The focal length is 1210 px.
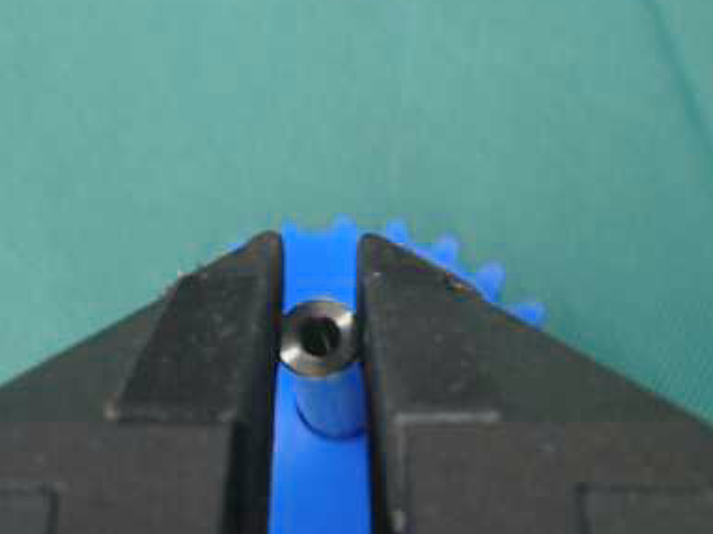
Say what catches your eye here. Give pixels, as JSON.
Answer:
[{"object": "shaft", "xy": [323, 363]}]

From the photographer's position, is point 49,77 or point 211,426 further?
point 49,77

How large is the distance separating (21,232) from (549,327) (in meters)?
0.109

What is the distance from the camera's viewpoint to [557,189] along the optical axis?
250 millimetres

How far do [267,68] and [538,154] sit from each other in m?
0.062

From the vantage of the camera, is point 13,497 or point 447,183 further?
point 447,183

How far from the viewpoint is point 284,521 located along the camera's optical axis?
6.92 inches

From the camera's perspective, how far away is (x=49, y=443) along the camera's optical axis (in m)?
0.091

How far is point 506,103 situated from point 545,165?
0.057 ft

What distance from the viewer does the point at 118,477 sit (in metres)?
0.087

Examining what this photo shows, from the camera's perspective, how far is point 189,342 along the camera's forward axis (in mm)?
113

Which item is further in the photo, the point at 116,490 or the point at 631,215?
the point at 631,215

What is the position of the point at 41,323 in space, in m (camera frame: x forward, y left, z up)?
(0.240, 0.063, -0.011)

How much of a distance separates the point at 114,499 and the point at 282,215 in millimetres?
168

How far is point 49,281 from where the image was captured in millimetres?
244

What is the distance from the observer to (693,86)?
261 mm

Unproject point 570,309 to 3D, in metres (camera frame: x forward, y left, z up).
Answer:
(0.238, -0.042, -0.008)

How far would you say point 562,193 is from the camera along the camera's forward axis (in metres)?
0.250
